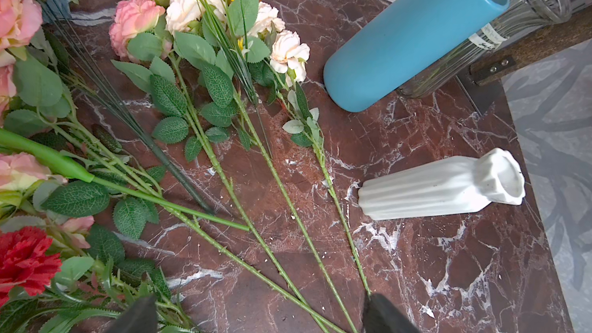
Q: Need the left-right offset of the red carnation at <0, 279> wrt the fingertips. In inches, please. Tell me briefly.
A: Estimate: 6.2 inches left.
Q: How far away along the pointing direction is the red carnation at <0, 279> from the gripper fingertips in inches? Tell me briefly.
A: Roughly 2.0 inches.
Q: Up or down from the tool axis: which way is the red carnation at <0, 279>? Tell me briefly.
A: You'd move down.
